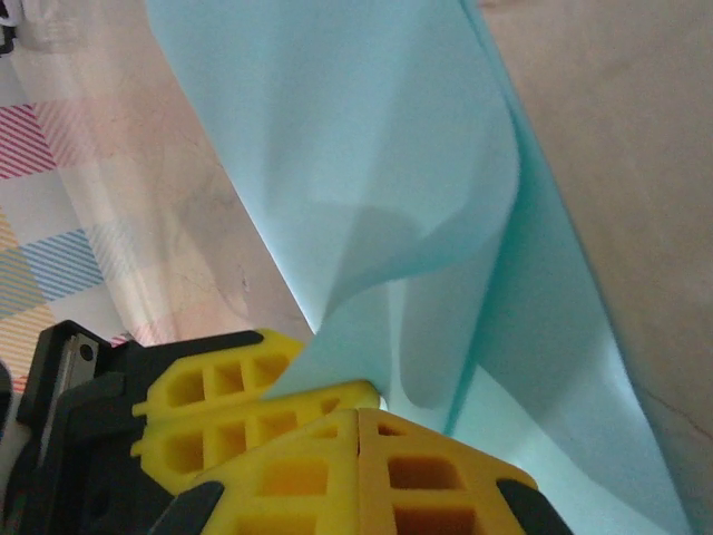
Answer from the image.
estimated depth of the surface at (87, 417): 12 cm.
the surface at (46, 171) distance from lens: 59 cm.
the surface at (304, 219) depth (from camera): 13 cm.
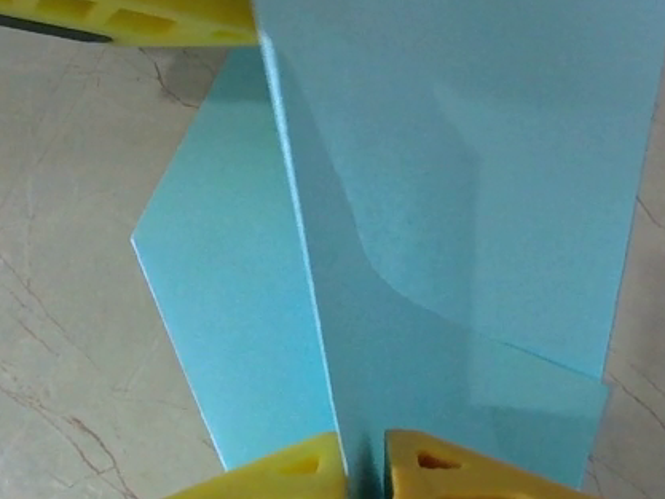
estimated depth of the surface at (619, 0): 15 cm.
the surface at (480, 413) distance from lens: 12 cm.
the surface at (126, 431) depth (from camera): 12 cm.
